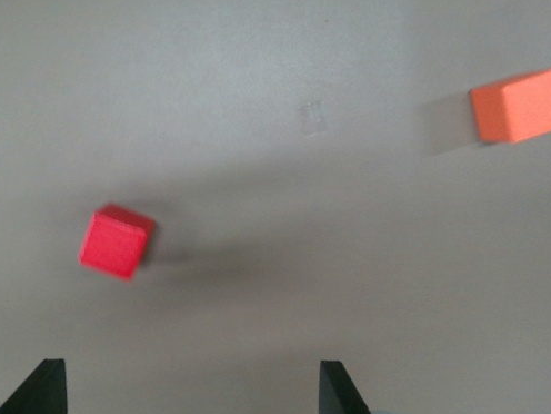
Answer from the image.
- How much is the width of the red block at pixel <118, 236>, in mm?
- The real-world width of the red block at pixel <118, 236> is close to 52 mm.
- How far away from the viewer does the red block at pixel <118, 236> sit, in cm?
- Measured from the camera, the red block at pixel <118, 236> is 38 cm away.
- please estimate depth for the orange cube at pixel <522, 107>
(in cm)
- The orange cube at pixel <522, 107> has a depth from the camera of 35 cm.
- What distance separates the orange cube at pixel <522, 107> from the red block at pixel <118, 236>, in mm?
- The 3D distance between the orange cube at pixel <522, 107> and the red block at pixel <118, 236> comes to 357 mm.
